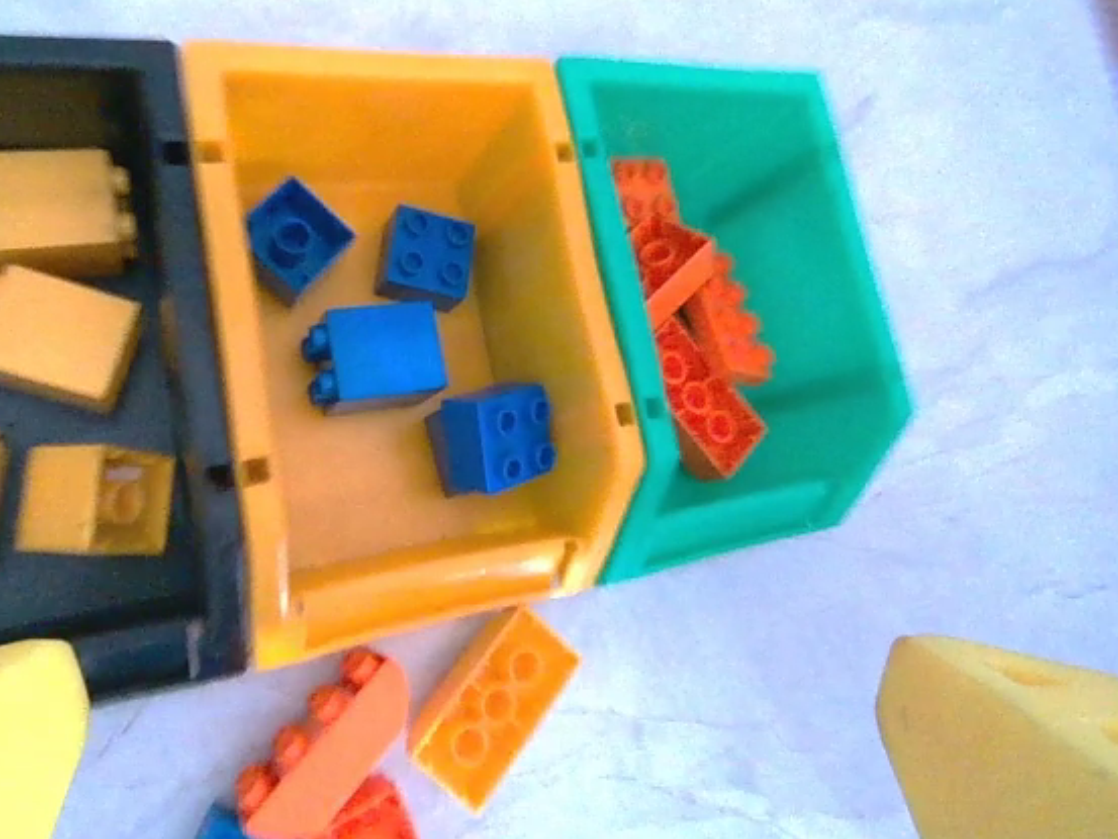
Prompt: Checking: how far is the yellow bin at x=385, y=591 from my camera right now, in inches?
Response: 9.6 in

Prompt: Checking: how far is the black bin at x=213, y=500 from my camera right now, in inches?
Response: 7.8 in

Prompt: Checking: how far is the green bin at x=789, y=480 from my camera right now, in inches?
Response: 13.3 in

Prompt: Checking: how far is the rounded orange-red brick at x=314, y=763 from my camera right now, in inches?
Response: 9.4 in

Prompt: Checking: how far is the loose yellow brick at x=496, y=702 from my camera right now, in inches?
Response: 10.9 in

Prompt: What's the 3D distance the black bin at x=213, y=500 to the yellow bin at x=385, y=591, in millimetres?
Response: 68 mm

